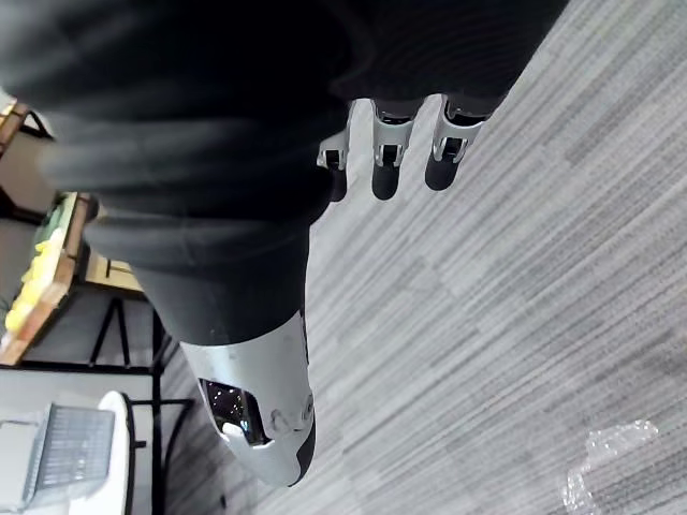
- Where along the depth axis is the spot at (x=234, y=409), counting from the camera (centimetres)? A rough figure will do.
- Approx. 8 centimetres.
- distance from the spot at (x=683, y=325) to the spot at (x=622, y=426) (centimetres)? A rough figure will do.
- Approx. 16 centimetres.
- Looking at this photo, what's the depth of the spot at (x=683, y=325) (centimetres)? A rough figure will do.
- Approx. 42 centimetres.
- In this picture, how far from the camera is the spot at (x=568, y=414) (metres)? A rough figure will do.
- Approx. 0.49 metres.
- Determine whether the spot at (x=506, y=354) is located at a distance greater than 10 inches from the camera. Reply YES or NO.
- YES.
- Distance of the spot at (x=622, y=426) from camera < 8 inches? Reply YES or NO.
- NO.
